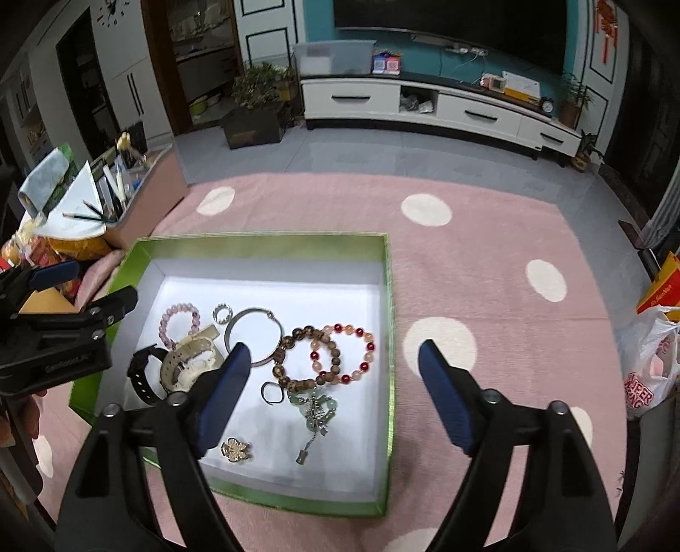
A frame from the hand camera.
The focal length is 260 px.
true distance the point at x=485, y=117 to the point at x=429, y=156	0.55 metres.
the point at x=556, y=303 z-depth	0.24 metres.
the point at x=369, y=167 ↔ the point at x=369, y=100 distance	0.53 metres.
